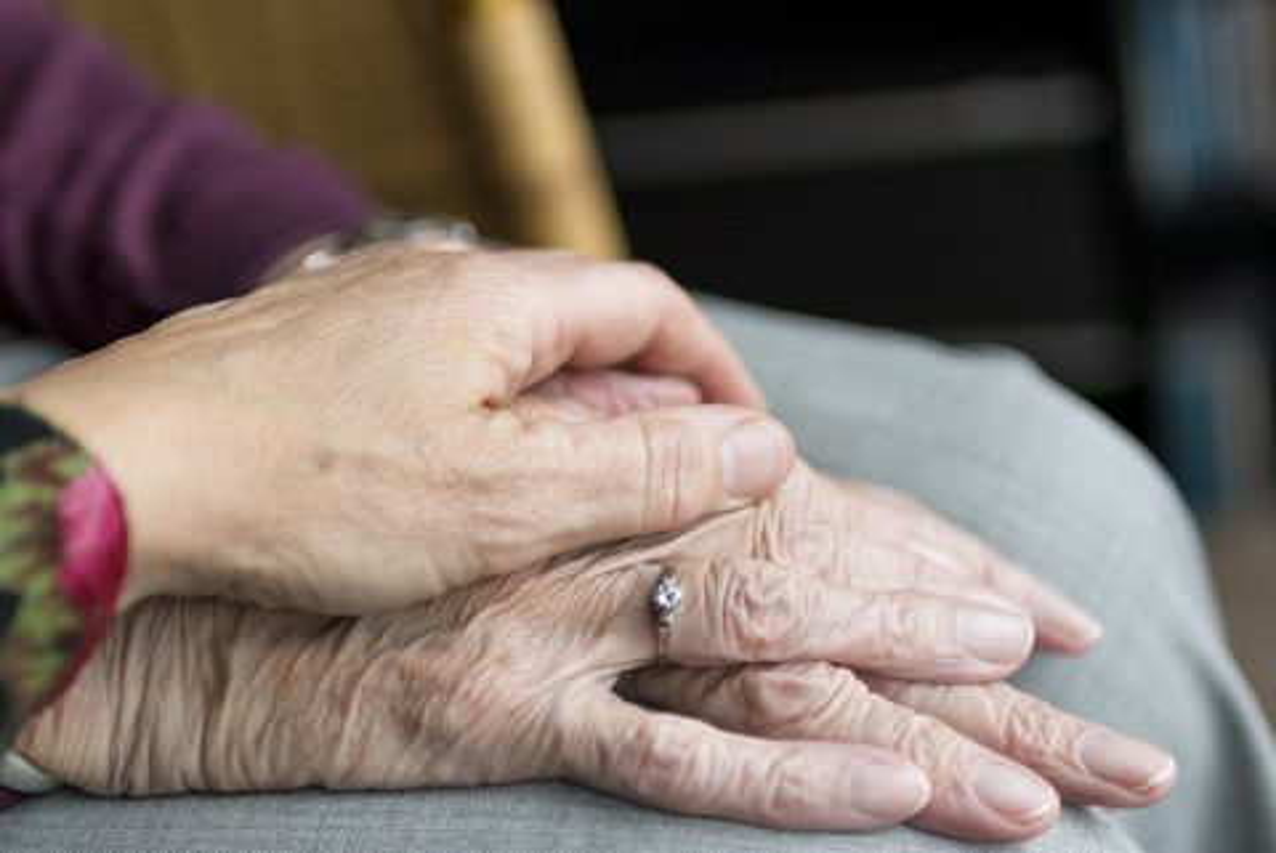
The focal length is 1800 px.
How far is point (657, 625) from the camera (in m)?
0.320
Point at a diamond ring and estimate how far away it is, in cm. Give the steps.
Position in the image: (665, 612)
Edge pixels: (663, 665), (668, 564)
Apparent span = √((668 − 663)² + (665 − 564)²) = 101 px
True span ≈ 1.8 cm
Distance from the camera = focal length × true span / apparent span = 1800 × 1.8 / 101 = 32.1 cm
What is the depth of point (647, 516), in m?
0.319
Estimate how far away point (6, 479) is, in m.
0.275
